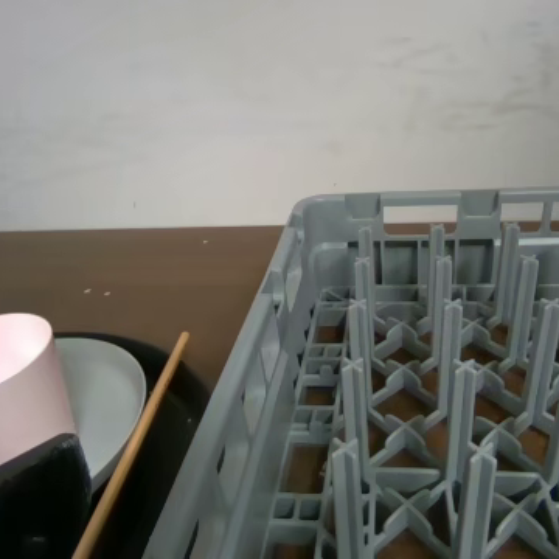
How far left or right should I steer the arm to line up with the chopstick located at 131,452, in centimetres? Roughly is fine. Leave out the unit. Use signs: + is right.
-11

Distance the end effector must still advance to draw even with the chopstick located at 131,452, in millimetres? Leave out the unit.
155

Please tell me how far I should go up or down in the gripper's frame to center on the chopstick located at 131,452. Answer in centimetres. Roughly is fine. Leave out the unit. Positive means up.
-15

